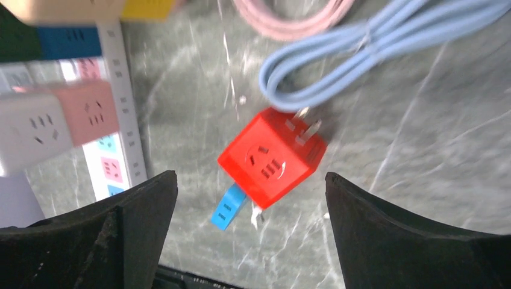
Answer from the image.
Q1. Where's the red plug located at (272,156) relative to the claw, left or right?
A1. right

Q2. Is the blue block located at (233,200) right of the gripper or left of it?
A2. left

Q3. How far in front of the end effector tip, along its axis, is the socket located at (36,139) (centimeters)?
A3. 6 cm

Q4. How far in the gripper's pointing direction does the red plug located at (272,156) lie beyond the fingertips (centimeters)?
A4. 4 cm

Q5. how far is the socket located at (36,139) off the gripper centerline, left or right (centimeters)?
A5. 18 cm left

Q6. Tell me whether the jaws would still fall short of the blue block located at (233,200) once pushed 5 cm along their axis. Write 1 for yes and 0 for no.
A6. 0

